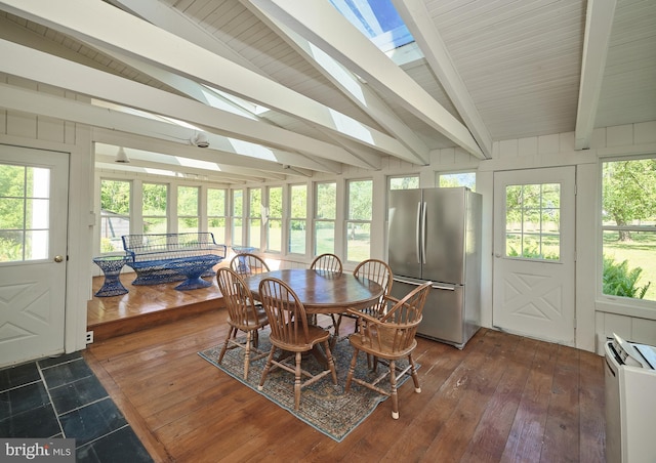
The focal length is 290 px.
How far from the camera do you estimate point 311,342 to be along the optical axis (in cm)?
223

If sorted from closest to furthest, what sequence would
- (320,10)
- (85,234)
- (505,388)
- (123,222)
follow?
1. (320,10)
2. (505,388)
3. (85,234)
4. (123,222)

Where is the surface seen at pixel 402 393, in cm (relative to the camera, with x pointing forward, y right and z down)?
(232, 59, 129)

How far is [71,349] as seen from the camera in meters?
2.87

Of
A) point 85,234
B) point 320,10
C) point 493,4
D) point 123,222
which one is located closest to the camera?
point 320,10

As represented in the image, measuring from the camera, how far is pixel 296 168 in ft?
17.5

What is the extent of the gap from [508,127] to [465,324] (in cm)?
226

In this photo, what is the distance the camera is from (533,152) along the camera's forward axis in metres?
3.38

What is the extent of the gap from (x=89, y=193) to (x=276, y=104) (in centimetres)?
223

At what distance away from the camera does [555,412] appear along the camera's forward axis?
212 centimetres

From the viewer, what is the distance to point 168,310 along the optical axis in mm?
3742

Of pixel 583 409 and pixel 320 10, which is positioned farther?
pixel 583 409

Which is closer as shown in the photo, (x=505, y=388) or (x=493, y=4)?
(x=493, y=4)

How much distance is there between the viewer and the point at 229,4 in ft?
7.29

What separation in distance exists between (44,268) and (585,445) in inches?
176

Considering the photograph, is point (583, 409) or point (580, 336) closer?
point (583, 409)

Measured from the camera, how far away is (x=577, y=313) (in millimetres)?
3162

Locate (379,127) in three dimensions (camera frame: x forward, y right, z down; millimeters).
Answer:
(3686, 656, -1318)

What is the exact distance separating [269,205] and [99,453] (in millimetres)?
5174

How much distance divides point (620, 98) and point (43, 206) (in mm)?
5303

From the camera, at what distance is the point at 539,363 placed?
2854 millimetres

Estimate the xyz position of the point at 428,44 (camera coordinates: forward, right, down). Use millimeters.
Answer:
(1826, 634, -1174)

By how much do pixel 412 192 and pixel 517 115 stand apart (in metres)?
1.30
